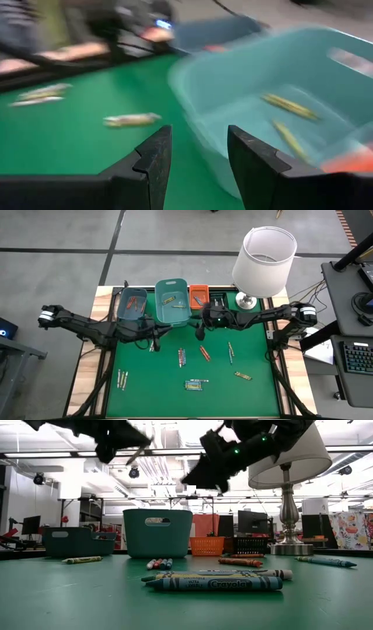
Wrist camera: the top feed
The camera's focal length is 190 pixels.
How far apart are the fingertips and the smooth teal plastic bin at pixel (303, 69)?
~327mm
